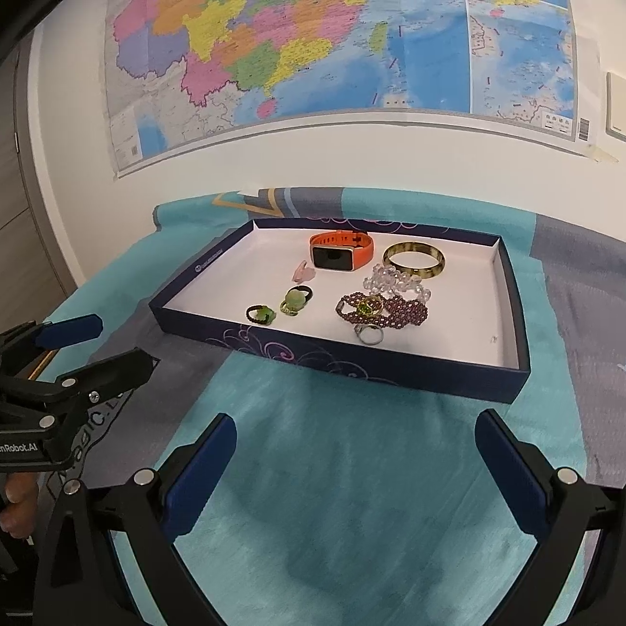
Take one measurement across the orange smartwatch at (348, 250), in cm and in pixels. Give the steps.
Physical size ≈ 6.2 cm
Edges: (310, 250), (373, 250)
Size in pixels = 373 - 310 = 63 px
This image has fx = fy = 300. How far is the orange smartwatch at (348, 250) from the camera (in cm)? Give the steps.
Distance from the camera = focal length * physical size / size in pixels = 300 * 6.2 / 63 = 29.5 cm
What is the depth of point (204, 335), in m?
0.21
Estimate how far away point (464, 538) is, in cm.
10.9
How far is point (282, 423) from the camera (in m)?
0.17
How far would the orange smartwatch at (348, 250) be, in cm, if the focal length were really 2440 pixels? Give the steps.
Distance from the camera = focal length * physical size / size in pixels = 2440 * 6.2 / 63 = 240.1 cm
